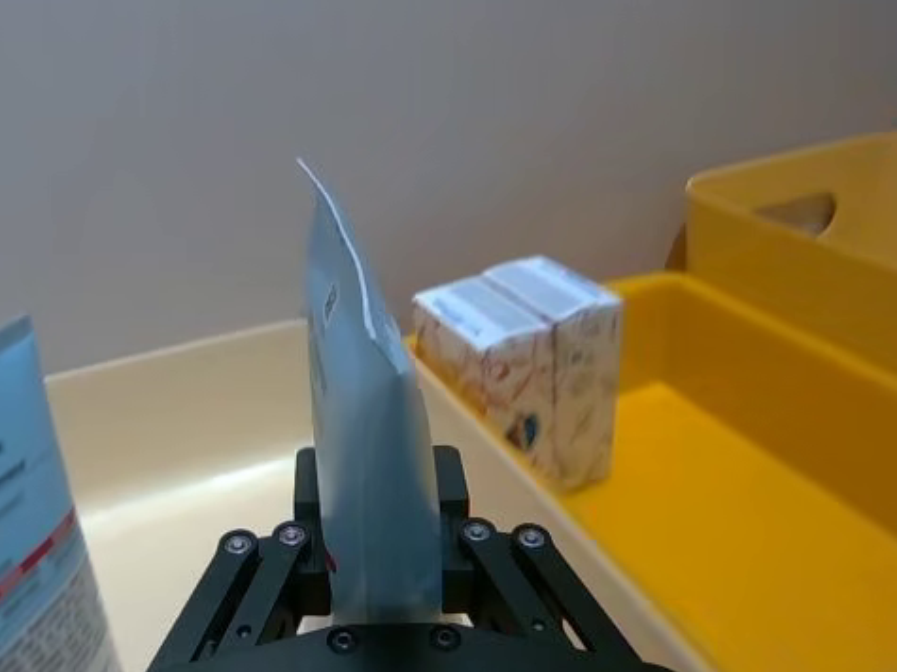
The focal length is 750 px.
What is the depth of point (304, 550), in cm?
15.6
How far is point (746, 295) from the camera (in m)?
0.38
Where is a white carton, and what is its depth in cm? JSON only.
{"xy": [578, 308], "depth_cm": 31.4}
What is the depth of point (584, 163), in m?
0.40
